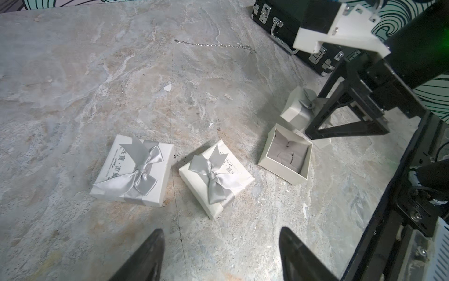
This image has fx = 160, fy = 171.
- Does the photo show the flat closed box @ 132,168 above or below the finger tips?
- Above.
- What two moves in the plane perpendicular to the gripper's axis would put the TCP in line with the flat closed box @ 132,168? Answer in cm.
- Left: 10.7 cm; down: 2.2 cm.
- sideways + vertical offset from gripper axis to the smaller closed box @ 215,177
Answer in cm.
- Left: 0.7 cm; down: 3.9 cm.
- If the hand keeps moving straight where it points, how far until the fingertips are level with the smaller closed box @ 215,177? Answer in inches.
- 3.9 in.
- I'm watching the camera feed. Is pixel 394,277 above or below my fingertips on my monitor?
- Below.
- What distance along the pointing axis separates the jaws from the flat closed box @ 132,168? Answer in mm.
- 94 mm.
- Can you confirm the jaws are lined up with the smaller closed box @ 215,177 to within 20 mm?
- No.
